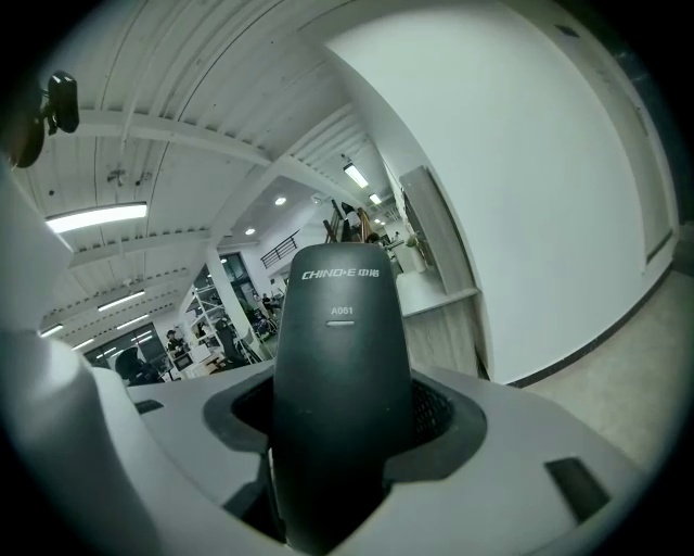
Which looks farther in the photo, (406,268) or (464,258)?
(406,268)

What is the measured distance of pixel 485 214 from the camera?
1.691 feet

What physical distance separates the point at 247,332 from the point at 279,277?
353.3cm

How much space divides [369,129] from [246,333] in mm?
3979

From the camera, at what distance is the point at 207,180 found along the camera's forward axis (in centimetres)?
165.4

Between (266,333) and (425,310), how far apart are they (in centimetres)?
376.8

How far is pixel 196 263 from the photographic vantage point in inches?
126.30

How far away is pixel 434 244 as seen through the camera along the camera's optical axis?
2.279 ft

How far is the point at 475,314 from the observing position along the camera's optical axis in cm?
81.3

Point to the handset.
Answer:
(342,402)

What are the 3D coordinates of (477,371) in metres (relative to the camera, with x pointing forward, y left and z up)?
(0.793, -0.855, -0.582)

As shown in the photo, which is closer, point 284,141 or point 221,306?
point 284,141

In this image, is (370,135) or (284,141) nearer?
(284,141)

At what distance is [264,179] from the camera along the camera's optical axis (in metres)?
1.97

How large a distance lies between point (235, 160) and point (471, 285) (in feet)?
9.03

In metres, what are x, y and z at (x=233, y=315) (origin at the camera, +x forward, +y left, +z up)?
(3.040, 2.320, -0.731)

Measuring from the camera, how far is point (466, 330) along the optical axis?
0.75 m

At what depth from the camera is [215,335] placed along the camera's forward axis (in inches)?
105.38
